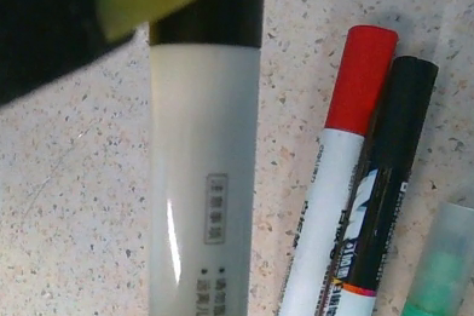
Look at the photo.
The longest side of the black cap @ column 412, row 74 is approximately 4 cm.
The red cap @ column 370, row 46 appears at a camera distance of 17 cm.
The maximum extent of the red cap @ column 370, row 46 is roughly 4 cm.
